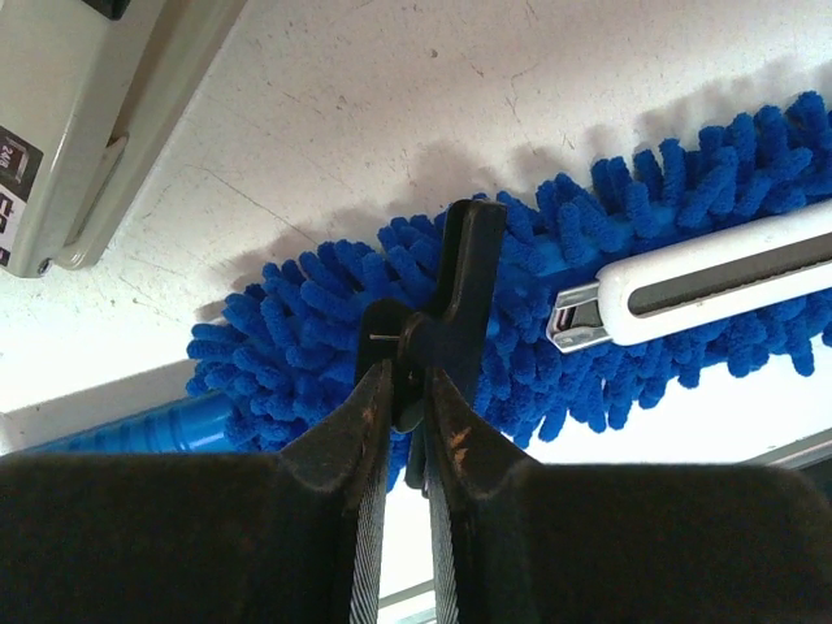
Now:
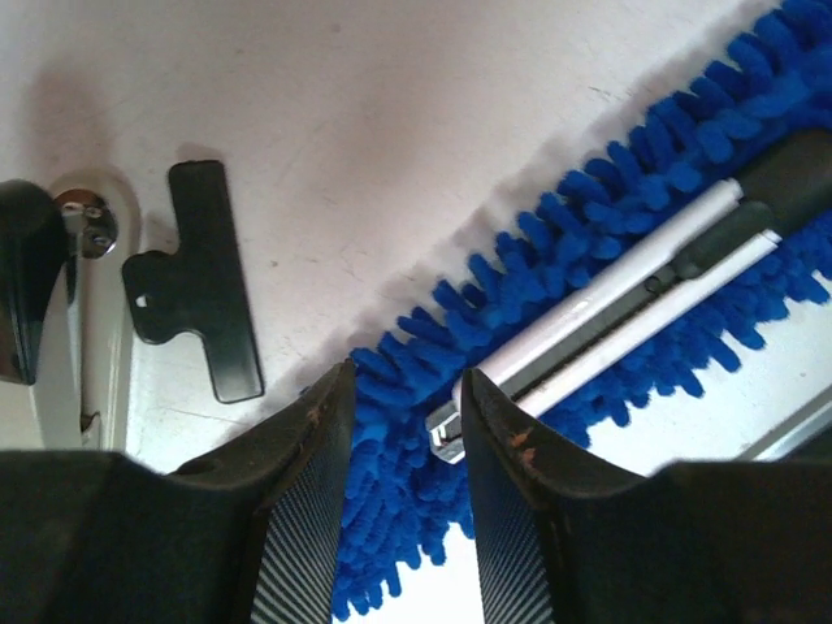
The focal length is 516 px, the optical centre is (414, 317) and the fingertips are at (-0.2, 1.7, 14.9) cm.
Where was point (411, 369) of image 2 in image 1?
[570, 230]
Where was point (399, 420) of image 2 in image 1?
[519, 286]
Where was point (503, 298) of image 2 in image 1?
[694, 196]
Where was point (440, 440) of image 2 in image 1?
[557, 324]
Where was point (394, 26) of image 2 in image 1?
out of view
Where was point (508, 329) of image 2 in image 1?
[675, 233]
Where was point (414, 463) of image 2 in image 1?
[526, 337]
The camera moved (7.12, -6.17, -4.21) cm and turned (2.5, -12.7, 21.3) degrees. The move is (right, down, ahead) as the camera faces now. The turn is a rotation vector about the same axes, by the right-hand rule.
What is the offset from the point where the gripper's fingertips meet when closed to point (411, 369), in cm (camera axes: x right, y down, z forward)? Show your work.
Same point in image 1: (570, 230)
Lens distortion: small
Without the rotation = (570, 230) rotated by (-2.5, 12.7, -21.3) degrees = (658, 169)
Disparity in x = 658 − 411 = 247 px
Pixels from centre = 658 − 414 = 244 px
Depth = (focal length × move right − pixels from centre × move ahead) / disparity = (516 × 7.12 − 244 × (-4.21)) / 247 = (3673.92 − (-1027.24)) / 247 = 4701.16 / 247 = 19.0 cm
Right of the camera = (x − centre x) × depth / focal length = (411 − 414) × 19.0 / 516 = -0.1 cm
Down from the camera = (y − centre y) × depth / focal length = (369 − 317) × 19.0 / 516 = 1.9 cm
From the fingertips = (right, down, depth) − fingertips = (-0.1, 1.9, 19.0) − (-0.2, 1.7, 14.9) = (0.1, 0.2, 4.1) cm
Is that point where the fingertips would close? no
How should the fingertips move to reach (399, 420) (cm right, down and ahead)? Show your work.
Same point in image 1: (519, 286)
Lens distortion: small
Without the rotation = (519, 286) rotated by (-2.5, 12.7, -21.3) degrees = (626, 246)
Disparity in x = 626 − 399 = 227 px
Pixels from centre = 626 − 414 = 212 px
Depth = (focal length × move right − pixels from centre × move ahead) / disparity = (516 × 7.12 − 212 × (-4.21)) / 227 = (3673.92 − (-892.52)) / 227 = 4566.44 / 227 = 20.1 cm
Right of the camera = (x − centre x) × depth / focal length = (399 − 414) × 20.1 / 516 = -0.6 cm
Down from the camera = (y − centre y) × depth / focal length = (420 − 317) × 20.1 / 516 = 4.0 cm
From the fingertips = (right, down, depth) − fingertips = (-0.6, 4.0, 20.1) − (-0.2, 1.7, 14.9) = (-0.4, 2.3, 5.2) cm
Is that point where the fingertips would close? no
